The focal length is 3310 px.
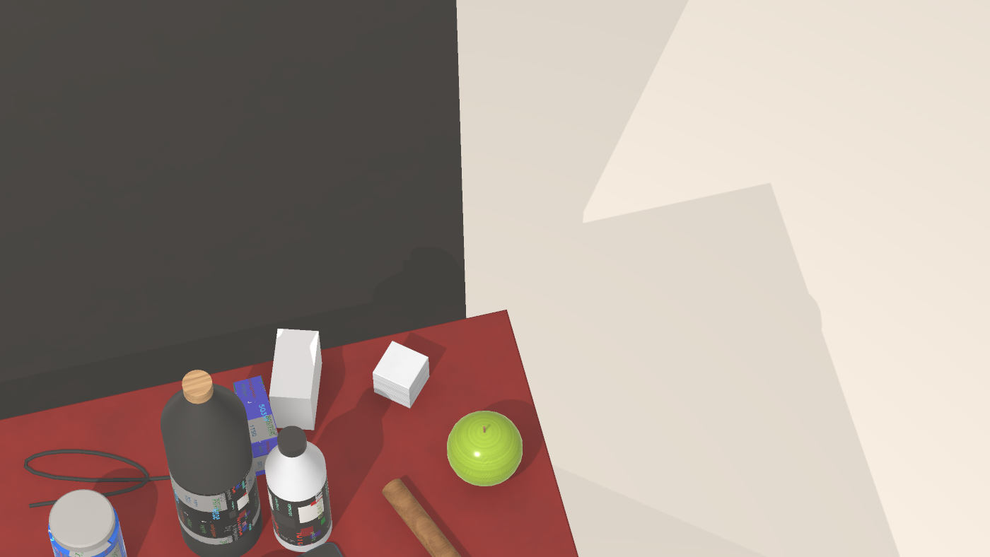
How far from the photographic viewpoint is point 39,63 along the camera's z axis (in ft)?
11.602

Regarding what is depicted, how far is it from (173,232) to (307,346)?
0.367 metres

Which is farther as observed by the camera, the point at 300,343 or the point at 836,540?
the point at 836,540

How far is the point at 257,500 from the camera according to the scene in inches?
137.21

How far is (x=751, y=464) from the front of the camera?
14.683 feet

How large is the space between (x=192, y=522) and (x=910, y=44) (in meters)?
1.755

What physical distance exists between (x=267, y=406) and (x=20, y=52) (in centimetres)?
46.0

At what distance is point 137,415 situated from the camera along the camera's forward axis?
11.880ft

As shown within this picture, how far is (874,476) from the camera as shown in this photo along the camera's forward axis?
4.465 metres

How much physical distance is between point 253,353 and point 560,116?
2.617 feet

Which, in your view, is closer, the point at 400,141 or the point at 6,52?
the point at 6,52

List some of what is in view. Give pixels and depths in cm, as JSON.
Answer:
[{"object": "jar", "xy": [85, 526], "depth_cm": 341.3}]

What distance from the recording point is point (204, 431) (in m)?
3.312

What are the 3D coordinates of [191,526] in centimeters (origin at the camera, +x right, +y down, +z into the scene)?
(-31.9, 26.1, 347.7)

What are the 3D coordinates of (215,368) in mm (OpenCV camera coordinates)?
(-353, 114, 4169)

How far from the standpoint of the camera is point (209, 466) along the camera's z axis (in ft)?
10.969

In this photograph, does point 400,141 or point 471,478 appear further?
point 400,141

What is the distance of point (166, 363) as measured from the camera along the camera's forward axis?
13.549 ft
